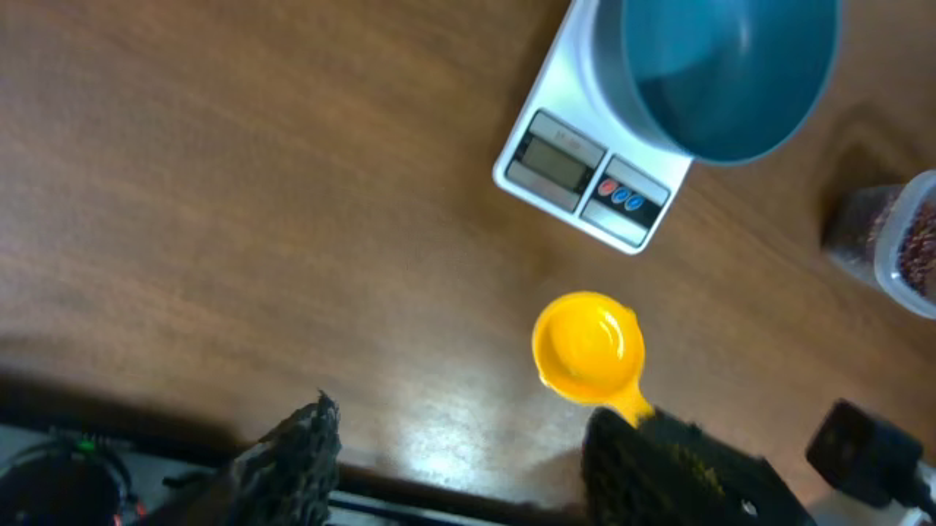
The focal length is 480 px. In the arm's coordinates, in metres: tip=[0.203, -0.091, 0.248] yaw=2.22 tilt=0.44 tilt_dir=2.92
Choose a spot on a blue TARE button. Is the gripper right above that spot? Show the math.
Blue TARE button: pixel (635, 202)
Spot straight below the gripper: (343, 248)
Gap right in the picture ≈ 0.232 m
Gap up in the picture ≈ 0.031 m
Picture right, in the arm's axes = (cos(yaw), sin(yaw)) = (cos(2.22), sin(2.22)) = (-0.605, 0.797)
Picture up, in the arm's axes = (-sin(yaw), cos(yaw)) = (-0.797, -0.605)
Move = gap right × picture right + gap up × picture up = 0.232 × (-0.605, 0.797) + 0.031 × (-0.797, -0.605) = (-0.165, 0.166) m
Target = tip + move = (0.203, -0.091) + (-0.165, 0.166) = (0.038, 0.075) m
Distance to move = √((-0.165)² + 0.166²) = 0.234 m
Lined up (within 0.02 m)? 0.234 ≥ 0.02, so no
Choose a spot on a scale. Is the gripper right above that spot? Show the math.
Scale: pixel (576, 165)
Spot straight below the gripper: (343, 248)
Gap right in the picture ≈ 0.175 m
Gap up in the picture ≈ 0.060 m
Picture right, in the arm's axes = (cos(yaw), sin(yaw)) = (cos(2.22), sin(2.22)) = (-0.605, 0.797)
Picture up, in the arm's axes = (-sin(yaw), cos(yaw)) = (-0.797, -0.605)
Move = gap right × picture right + gap up × picture up = 0.175 × (-0.605, 0.797) + 0.060 × (-0.797, -0.605) = (-0.154, 0.103) m
Target = tip + move = (0.203, -0.091) + (-0.154, 0.103) = (0.049, 0.012) m
Distance to move = √((-0.154)² + 0.103²) = 0.185 m
Lined up (within 0.02 m)? 0.185 ≥ 0.02, so no
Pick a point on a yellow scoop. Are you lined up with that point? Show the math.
Yellow scoop: pixel (587, 330)
Spot straight below the gripper: (343, 248)
Gap right in the picture ≈ 0.132 m
Gap up in the picture ≈ -0.041 m
Picture right, in the arm's axes = (cos(yaw), sin(yaw)) = (cos(2.22), sin(2.22)) = (-0.605, 0.797)
Picture up, in the arm's axes = (-sin(yaw), cos(yaw)) = (-0.797, -0.605)
Move = gap right × picture right + gap up × picture up = 0.132 × (-0.605, 0.797) + (-0.041) × (-0.797, -0.605) = (-0.047, 0.130) m
Target = tip + move = (0.203, -0.091) + (-0.047, 0.130) = (0.156, 0.039) m
Distance to move = √((-0.047)² + 0.130²) = 0.138 m
Lined up (within 0.02 m)? 0.138 ≥ 0.02, so no
